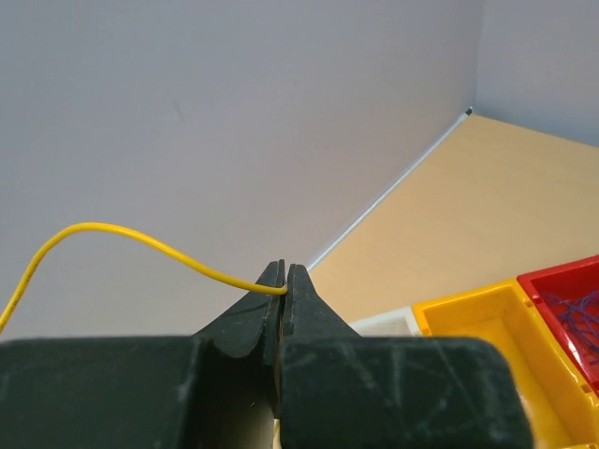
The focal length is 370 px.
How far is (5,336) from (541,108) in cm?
81.4

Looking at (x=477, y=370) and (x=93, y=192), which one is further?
(x=93, y=192)

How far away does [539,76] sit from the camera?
60.5 centimetres

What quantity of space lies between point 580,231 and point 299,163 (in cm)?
40.3

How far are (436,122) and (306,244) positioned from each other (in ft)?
1.11

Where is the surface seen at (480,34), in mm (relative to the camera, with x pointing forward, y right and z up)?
(629, 310, 340)

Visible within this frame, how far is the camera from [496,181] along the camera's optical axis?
60.0cm

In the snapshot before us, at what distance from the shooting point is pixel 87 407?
3.0 centimetres

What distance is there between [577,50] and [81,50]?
2.145ft

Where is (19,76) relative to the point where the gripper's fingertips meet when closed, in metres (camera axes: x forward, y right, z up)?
(0.100, -0.189, 0.122)

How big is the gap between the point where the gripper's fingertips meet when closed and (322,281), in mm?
417

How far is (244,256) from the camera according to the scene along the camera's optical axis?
0.48 metres

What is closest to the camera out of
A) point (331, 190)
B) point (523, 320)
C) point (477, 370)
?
point (477, 370)

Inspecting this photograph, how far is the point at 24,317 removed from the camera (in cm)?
32.6

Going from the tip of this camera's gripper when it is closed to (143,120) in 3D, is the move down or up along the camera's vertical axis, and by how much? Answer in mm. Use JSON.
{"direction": "up", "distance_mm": 112}

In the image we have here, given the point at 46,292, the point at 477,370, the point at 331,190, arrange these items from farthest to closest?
1. the point at 331,190
2. the point at 46,292
3. the point at 477,370

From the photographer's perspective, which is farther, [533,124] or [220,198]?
[533,124]

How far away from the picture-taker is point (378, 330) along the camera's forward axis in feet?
1.38

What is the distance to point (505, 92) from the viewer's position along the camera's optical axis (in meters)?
0.67

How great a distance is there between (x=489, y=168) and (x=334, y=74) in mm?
341

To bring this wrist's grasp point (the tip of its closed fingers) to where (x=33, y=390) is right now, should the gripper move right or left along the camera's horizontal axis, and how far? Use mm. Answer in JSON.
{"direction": "left", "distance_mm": 17}

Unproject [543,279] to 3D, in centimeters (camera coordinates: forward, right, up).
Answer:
(40.1, 26.7, -5.5)

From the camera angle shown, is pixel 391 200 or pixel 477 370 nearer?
pixel 477 370

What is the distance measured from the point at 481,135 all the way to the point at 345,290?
0.40m

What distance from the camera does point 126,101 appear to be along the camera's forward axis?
30.2cm

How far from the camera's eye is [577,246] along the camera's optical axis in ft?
1.62

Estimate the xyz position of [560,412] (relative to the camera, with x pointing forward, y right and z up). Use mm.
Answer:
(364, 259, -183)
